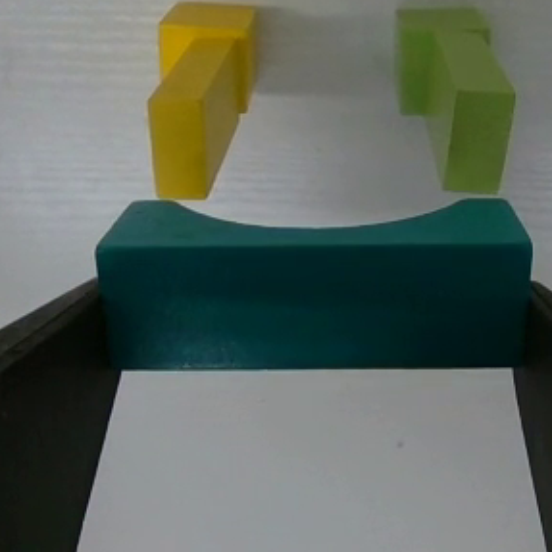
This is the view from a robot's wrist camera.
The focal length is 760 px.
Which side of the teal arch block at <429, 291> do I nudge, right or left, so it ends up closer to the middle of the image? right
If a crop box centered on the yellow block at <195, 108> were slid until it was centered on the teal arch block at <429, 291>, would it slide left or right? right
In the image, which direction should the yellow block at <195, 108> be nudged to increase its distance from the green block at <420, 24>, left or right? left
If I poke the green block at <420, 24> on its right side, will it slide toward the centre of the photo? yes
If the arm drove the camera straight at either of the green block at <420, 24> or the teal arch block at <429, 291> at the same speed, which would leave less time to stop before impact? the teal arch block
